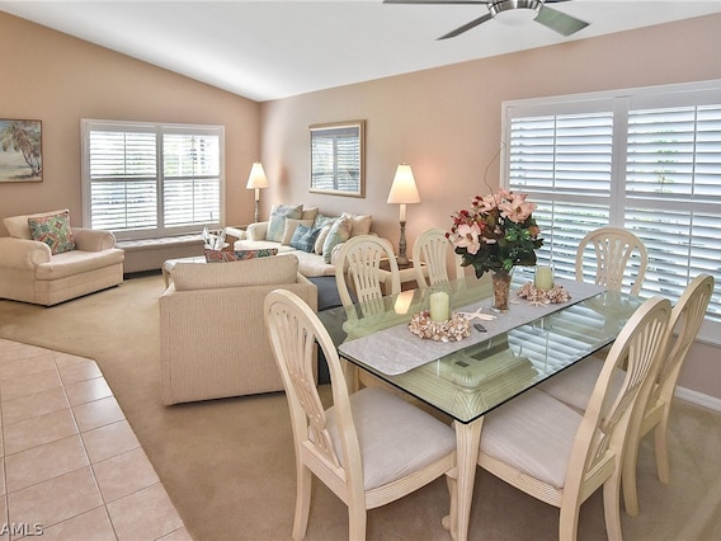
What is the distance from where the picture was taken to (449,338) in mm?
2175

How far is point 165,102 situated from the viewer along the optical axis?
7048 millimetres

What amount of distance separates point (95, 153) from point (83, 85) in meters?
0.82

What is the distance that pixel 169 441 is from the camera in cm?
283

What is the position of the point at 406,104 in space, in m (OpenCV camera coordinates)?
(0.48, -1.72, 5.27)

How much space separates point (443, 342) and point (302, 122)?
5.48 metres

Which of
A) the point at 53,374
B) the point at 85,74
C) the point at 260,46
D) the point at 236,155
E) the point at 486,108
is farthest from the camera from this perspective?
the point at 236,155

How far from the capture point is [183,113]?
285 inches

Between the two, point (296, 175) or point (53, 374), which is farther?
point (296, 175)

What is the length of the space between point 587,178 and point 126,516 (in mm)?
3550

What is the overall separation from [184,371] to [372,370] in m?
1.69

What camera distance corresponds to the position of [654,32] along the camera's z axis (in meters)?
3.32

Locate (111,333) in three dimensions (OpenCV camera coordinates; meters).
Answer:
(-2.23, 0.56, 4.55)

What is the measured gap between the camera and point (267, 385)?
335 centimetres

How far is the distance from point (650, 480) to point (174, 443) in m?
2.46

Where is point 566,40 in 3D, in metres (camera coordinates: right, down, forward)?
(1.52, -1.70, 3.76)

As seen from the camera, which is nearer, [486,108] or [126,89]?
[486,108]

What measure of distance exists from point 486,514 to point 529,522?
7.1 inches

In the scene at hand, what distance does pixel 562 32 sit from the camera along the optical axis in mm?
2583

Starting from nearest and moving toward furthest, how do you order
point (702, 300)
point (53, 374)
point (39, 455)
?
point (702, 300) → point (39, 455) → point (53, 374)

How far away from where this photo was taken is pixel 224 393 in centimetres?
328

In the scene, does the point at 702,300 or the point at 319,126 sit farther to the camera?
the point at 319,126

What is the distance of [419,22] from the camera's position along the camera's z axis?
3.96m
